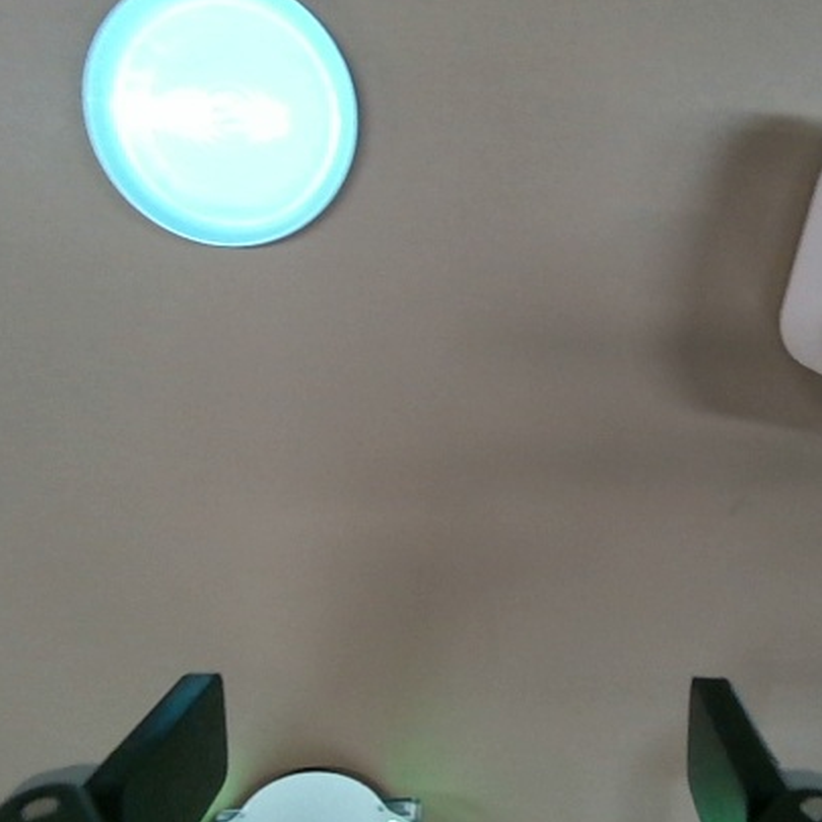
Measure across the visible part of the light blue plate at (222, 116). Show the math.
Physical span ≈ 18.6 cm
Opposite edges: (84, 107), (356, 107)
Apparent span = 356 − 84 = 272 px
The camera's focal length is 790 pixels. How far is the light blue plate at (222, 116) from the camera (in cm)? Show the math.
Distance = focal length × physical span ÷ apparent span = 790 × 18.6 ÷ 272 = 54.0 cm
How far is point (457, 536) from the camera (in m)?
0.692
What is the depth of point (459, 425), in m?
0.664
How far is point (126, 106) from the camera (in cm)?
54.8
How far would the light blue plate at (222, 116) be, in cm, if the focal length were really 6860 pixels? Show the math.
Distance = focal length × physical span ÷ apparent span = 6860 × 18.6 ÷ 272 = 469.1 cm
